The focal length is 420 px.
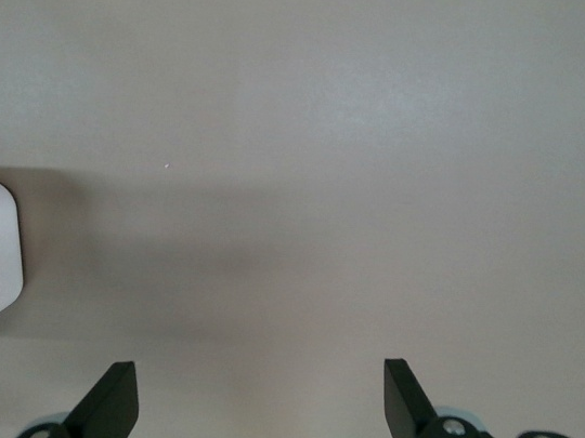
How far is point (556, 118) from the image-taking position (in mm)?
559

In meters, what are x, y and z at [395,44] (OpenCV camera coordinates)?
(0.136, -0.230, 0.549)

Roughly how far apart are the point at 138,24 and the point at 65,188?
0.255 metres

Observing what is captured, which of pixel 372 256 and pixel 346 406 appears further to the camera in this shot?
pixel 346 406

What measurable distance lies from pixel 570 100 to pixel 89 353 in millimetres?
787

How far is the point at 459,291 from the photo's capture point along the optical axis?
61.0 cm

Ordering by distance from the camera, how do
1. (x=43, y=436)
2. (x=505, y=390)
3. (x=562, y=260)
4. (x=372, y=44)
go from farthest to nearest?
(x=505, y=390), (x=562, y=260), (x=372, y=44), (x=43, y=436)

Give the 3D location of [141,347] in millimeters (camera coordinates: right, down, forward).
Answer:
(-235, 200, 647)

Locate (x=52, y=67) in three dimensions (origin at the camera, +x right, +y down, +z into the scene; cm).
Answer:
(-33.3, -21.0, 57.1)

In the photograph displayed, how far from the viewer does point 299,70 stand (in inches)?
22.03

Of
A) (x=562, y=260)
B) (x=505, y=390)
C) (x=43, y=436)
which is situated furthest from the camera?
(x=505, y=390)

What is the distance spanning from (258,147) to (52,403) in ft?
1.752

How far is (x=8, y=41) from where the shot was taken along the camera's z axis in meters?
0.566

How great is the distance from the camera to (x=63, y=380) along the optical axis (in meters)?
0.663

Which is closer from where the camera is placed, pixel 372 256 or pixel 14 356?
pixel 372 256

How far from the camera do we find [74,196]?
0.605 metres

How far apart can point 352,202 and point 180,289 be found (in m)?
0.285

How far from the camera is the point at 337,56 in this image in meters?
0.554

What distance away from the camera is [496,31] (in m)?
0.541

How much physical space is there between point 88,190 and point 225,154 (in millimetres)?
210

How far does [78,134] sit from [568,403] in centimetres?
82.8

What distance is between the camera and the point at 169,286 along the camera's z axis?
0.626m
